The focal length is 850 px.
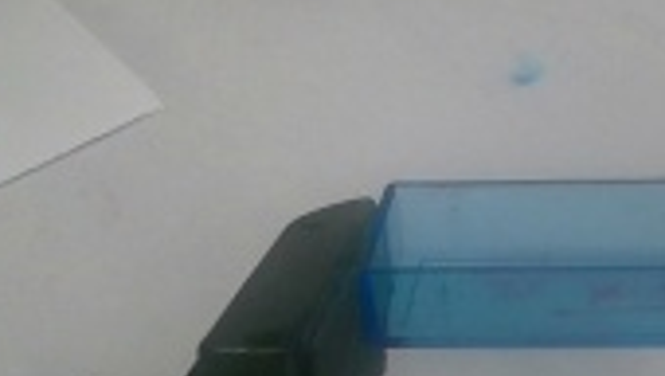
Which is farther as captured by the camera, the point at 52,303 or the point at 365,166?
the point at 365,166

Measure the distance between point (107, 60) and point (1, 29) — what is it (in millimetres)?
23

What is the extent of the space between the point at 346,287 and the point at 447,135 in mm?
122

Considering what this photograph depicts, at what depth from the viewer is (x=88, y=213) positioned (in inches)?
7.03

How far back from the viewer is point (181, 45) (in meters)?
0.213

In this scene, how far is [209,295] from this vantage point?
0.555 feet

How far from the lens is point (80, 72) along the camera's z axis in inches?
7.99

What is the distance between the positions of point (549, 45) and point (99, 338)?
0.140 metres

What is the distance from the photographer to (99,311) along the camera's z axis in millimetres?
165

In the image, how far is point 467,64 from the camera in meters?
0.222

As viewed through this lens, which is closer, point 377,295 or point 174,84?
point 377,295

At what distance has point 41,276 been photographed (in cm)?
16.8

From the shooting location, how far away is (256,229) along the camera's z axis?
18.0cm

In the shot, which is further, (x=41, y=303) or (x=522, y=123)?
(x=522, y=123)

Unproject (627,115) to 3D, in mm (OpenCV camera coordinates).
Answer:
(78, -20, 217)

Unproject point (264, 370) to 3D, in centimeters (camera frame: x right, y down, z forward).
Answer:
(-0.6, 1.6, 7.6)

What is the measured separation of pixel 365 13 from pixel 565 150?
64mm
